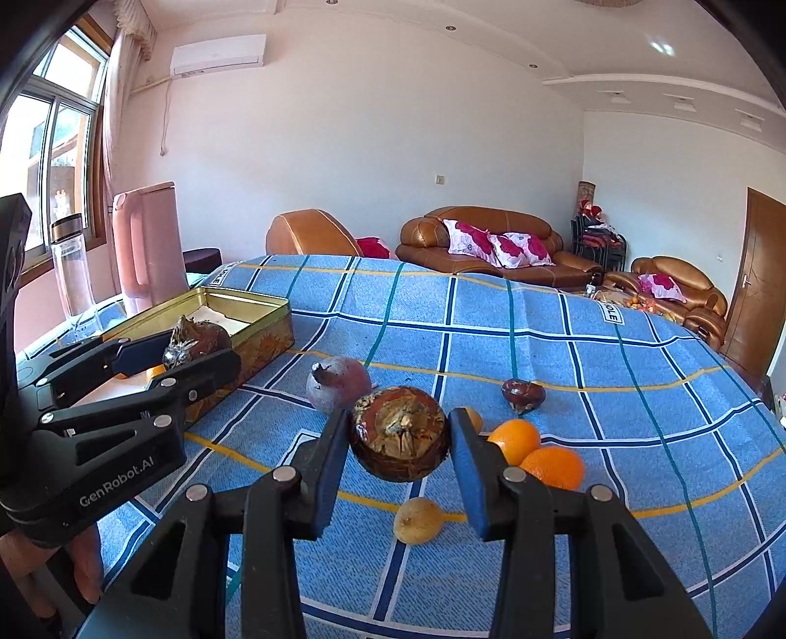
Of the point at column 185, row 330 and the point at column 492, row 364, the point at column 492, row 364 is lower.
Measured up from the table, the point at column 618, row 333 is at 36 millimetres.
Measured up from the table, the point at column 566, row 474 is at 36 millimetres.
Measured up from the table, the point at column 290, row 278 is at 37 millimetres.
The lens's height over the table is 168 millimetres.
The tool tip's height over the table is 74 millimetres.
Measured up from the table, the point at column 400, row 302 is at 27 millimetres.
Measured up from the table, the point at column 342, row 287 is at 33 millimetres.
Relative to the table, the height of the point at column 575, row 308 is 47 millimetres.
